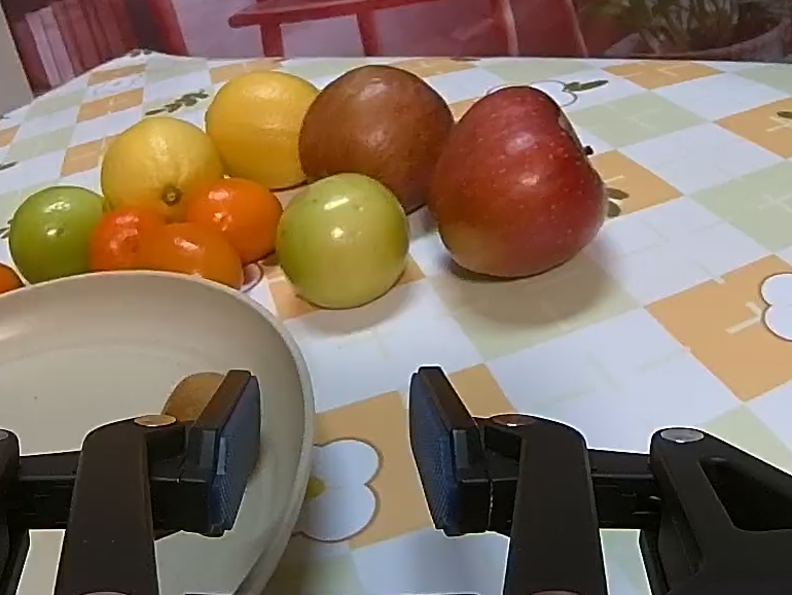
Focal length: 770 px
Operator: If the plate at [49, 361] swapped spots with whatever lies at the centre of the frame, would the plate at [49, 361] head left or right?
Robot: right
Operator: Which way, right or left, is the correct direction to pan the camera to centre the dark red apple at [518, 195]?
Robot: right
